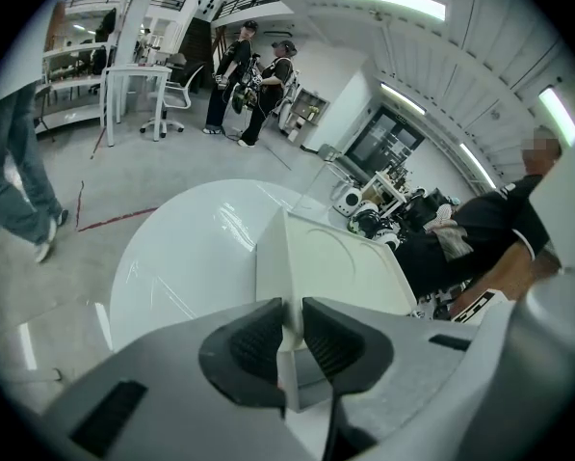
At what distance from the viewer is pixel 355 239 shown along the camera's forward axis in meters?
0.227

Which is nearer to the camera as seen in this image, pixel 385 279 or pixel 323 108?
pixel 385 279

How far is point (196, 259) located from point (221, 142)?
2.097 metres

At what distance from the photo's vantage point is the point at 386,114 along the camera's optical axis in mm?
3527

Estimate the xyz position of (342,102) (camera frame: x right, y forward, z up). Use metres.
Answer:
(1.271, 2.605, 2.970)

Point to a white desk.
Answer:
(138, 70)

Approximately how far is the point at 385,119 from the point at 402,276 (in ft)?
19.656

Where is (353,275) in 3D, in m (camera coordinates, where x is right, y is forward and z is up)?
(0.088, 0.179, -0.060)

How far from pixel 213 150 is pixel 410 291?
1985 millimetres

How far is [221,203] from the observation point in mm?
242

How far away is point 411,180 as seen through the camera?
3804 millimetres

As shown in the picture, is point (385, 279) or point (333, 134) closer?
point (385, 279)

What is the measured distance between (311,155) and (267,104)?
200.3 cm

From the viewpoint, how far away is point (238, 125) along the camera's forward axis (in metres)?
2.328

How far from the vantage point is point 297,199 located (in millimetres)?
357

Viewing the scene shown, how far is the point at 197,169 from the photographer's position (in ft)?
3.942

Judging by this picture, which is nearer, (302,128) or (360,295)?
(360,295)

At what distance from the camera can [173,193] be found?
3.079 ft
